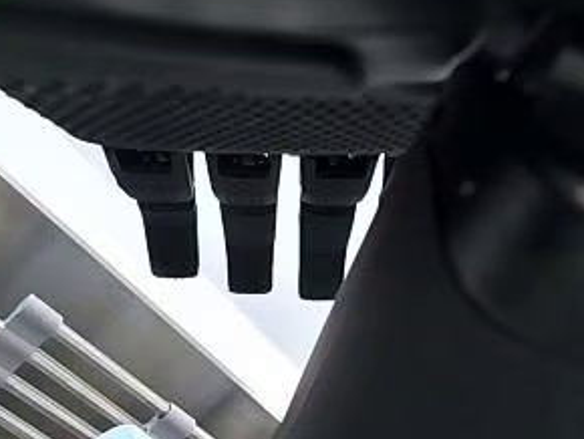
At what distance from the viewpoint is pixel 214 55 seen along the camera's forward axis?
2.12 inches

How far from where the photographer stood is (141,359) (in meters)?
0.420

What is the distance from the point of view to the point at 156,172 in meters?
0.132

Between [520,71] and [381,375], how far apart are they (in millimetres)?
27

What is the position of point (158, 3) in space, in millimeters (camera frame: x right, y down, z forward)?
(-10, -16, 50)

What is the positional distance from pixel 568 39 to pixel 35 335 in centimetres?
29.3

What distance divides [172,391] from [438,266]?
0.412 meters

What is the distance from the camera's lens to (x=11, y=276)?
1.262ft

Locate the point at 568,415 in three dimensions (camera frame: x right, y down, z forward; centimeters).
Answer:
(2.3, 1.6, 4.8)

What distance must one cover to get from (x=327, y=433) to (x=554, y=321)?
23 mm

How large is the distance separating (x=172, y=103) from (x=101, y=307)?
36.2 centimetres

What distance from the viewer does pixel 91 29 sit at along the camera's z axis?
0.052 meters

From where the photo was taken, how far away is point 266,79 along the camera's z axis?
57mm

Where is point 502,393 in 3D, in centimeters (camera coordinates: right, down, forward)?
(1.7, 1.4, 4.8)

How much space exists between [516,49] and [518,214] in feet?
0.045

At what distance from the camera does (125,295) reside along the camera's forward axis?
1.368ft

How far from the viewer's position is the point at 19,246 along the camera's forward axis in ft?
1.271

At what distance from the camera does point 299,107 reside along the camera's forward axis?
70 millimetres
